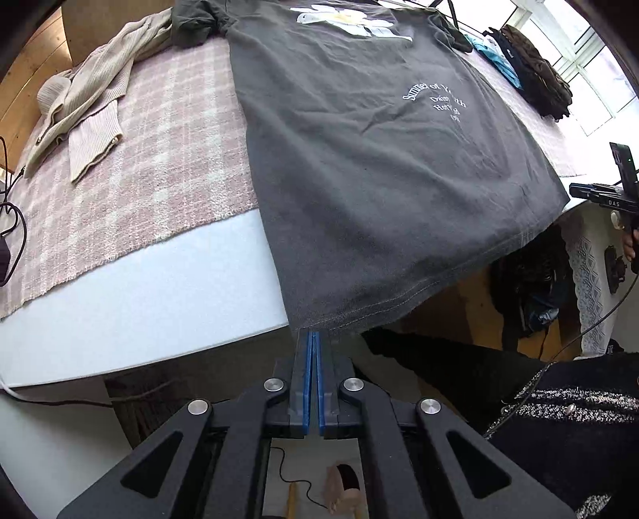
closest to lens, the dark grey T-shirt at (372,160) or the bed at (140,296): bed
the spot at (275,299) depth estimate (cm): 14.3
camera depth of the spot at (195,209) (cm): 14.6
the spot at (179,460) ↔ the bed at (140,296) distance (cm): 12.4
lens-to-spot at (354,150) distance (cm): 17.1
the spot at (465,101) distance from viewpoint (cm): 21.8
